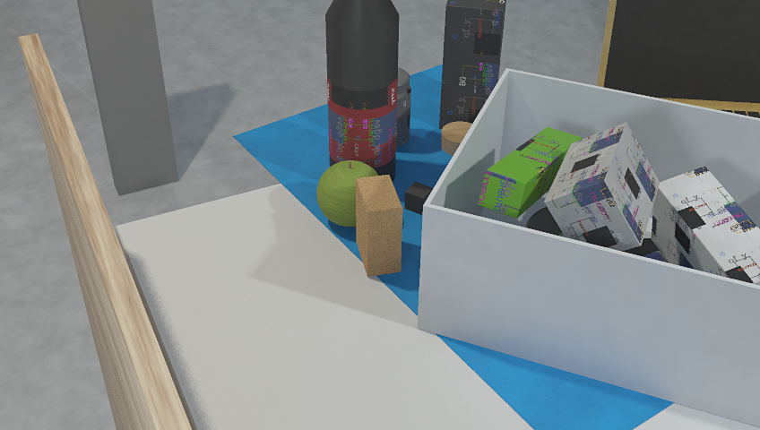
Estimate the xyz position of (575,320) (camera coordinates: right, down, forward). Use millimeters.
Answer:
(196, 106, 947)

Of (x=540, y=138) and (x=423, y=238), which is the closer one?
(x=423, y=238)

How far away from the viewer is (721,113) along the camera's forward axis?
3.539ft

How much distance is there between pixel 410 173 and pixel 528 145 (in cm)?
26.0

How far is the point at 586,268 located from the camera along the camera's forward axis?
904mm

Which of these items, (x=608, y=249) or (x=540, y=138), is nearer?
(x=608, y=249)

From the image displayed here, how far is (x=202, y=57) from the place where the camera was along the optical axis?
3257mm

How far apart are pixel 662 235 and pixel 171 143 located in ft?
5.849

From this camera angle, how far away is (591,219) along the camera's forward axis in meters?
0.914

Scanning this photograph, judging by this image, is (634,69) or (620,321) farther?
(634,69)

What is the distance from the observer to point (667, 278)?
0.875 meters

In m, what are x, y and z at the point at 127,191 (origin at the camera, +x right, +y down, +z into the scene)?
(-0.702, -0.066, 2.630)

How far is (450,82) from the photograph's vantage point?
1310 millimetres

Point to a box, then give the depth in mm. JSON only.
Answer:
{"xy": [525, 173], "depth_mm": 963}

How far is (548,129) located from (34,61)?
57.1 cm

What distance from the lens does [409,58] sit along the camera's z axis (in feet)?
10.718

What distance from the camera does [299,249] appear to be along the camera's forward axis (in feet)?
3.760

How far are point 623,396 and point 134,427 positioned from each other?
483mm
